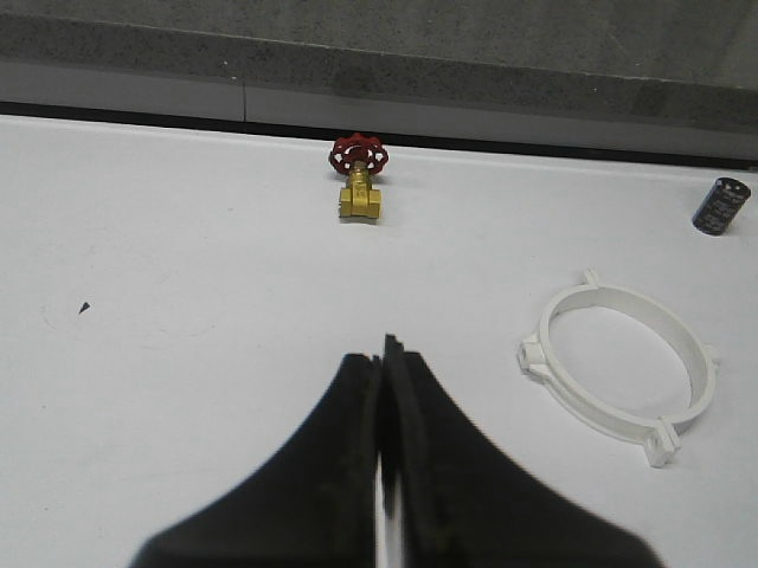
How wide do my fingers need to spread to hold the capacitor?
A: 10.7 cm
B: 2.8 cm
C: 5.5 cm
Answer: B
